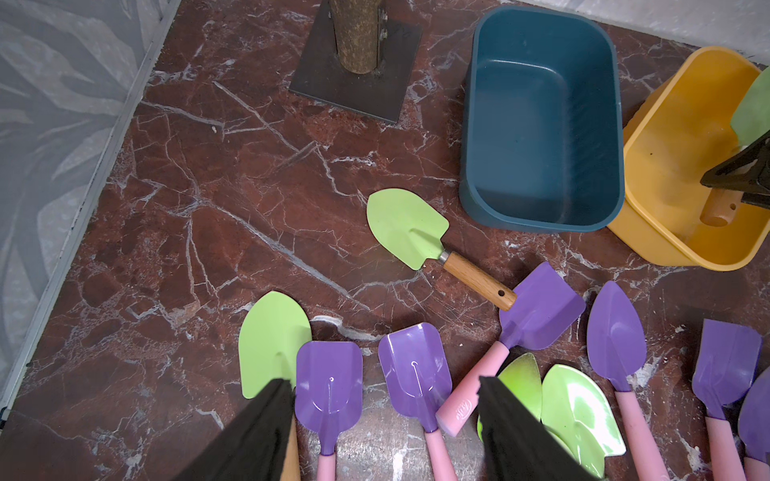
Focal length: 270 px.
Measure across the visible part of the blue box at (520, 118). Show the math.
Real size ≈ 17.1 cm
Edge pixels: (463, 116), (621, 124)
Size in the image = √((621 - 463)² + (124 - 116)²) = 158 px
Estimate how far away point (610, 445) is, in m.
0.287
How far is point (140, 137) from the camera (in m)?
0.324
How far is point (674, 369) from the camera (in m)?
0.316
